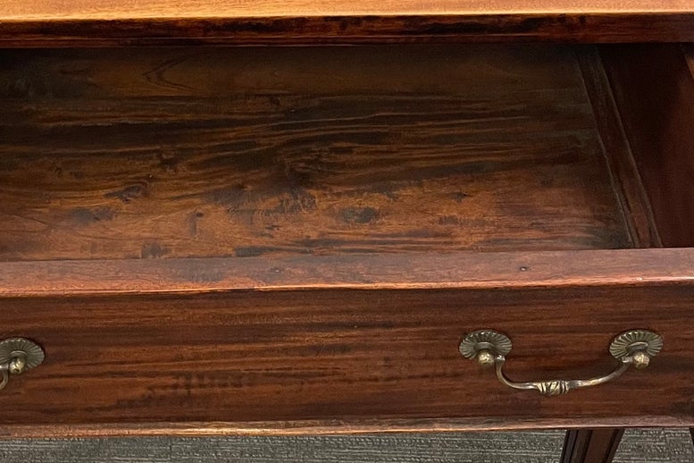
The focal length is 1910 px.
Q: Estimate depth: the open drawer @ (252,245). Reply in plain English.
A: The open drawer @ (252,245) sits 4.5 feet from the camera.
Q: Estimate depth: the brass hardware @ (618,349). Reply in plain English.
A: The brass hardware @ (618,349) sits 4.0 feet from the camera.
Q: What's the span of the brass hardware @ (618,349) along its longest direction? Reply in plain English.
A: Measured end to end, the brass hardware @ (618,349) is approximately 0.4 feet.
